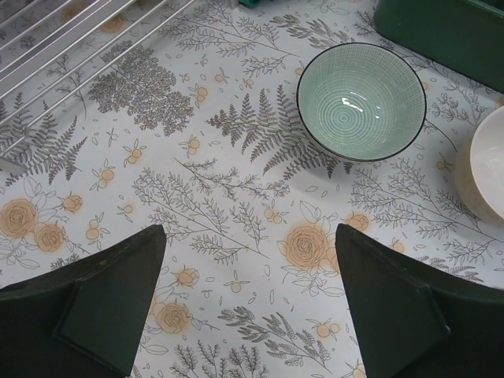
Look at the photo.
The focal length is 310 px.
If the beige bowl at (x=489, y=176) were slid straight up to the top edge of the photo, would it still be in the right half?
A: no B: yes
B
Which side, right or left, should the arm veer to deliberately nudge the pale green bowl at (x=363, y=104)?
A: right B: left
A
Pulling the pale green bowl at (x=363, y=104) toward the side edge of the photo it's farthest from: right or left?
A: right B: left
B
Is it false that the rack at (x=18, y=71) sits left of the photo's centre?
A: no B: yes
A
